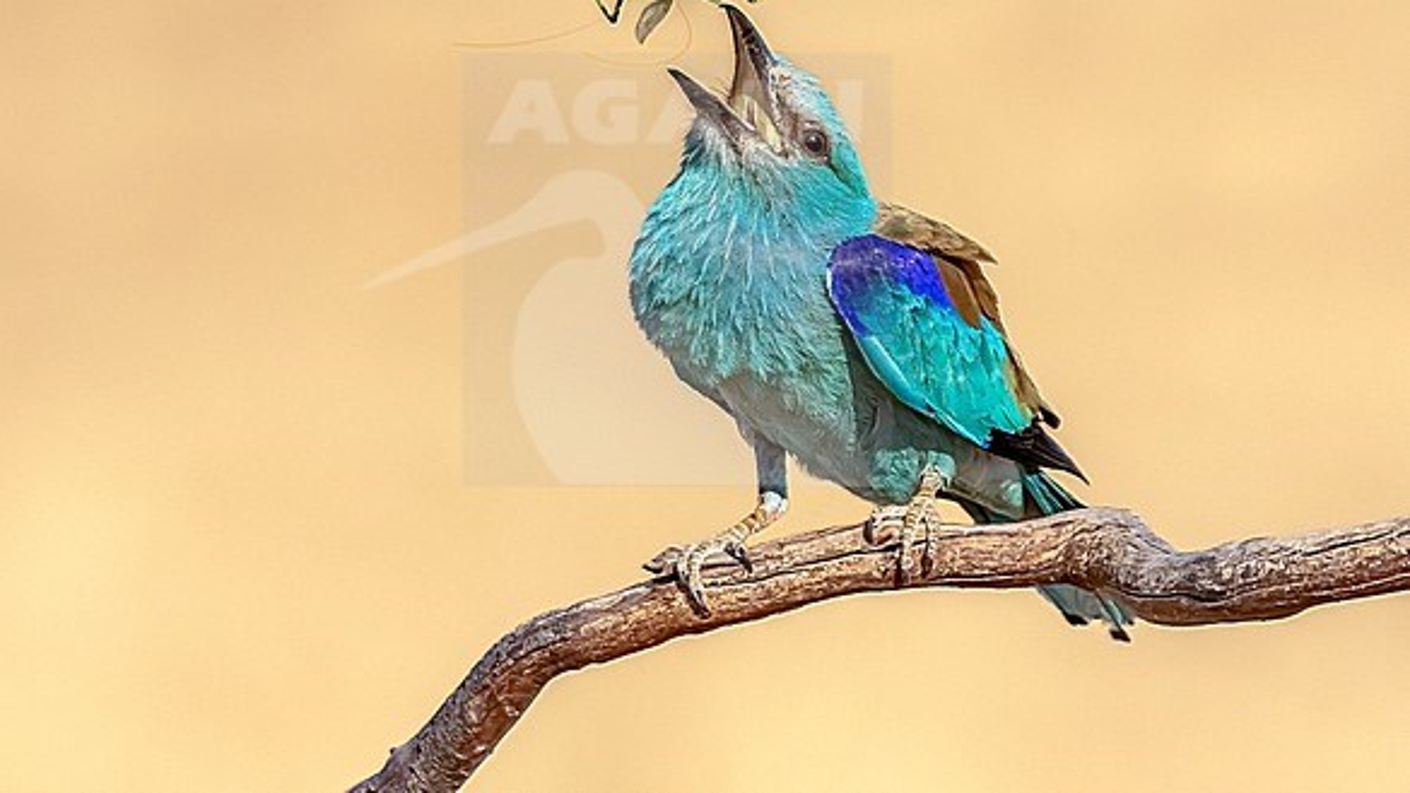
distance camera the european roller
Answer in cm. Leave out the unit.
134
